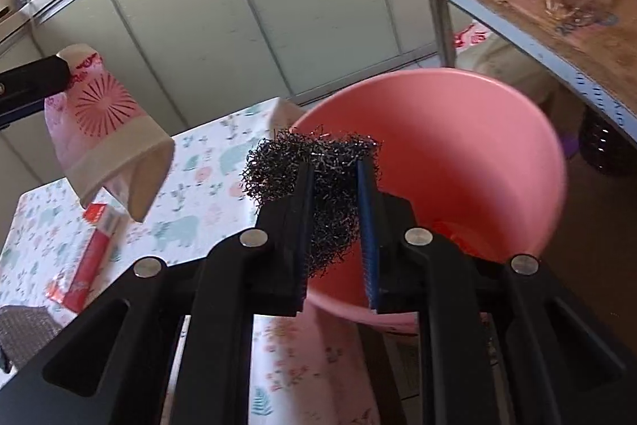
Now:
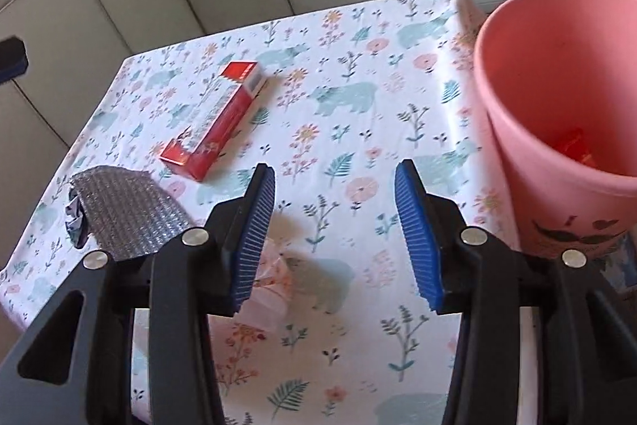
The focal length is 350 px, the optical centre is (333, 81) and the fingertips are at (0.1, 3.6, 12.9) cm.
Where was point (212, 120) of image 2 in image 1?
[77, 262]
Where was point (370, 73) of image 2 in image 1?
[195, 205]
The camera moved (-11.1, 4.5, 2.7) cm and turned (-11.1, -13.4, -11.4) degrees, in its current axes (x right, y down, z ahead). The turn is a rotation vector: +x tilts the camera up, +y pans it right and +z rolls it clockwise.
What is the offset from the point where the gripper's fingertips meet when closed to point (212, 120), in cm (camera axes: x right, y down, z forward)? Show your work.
Match in image 1: (77, 262)
Lens distortion: too large to triangulate
Depth ≈ 30.8 cm
Right of the camera ≈ -11.2 cm
Down from the camera ≈ 3.6 cm
Offset = (right, down, depth) − fingertips = (-11.2, 3.6, 30.8) − (0.1, 3.6, 12.9) = (-11.3, 0.0, 17.9) cm
Between the fingers? no
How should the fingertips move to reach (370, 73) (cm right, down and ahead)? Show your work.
Match in image 1: (195, 205)
Lens distortion: too large to triangulate
Depth ≈ 33.1 cm
Right of the camera = (x − centre x) × depth ÷ focal length = (370 − 333) × 33.1 ÷ 350 = 3.5 cm
Down from the camera = (y − centre y) × depth ÷ focal length = (73 − 81) × 33.1 ÷ 350 = -0.8 cm
Offset = (right, down, depth) − fingertips = (3.5, -0.8, 33.1) − (0.1, 3.6, 12.9) = (3.4, -4.4, 20.2) cm
Between the fingers? no
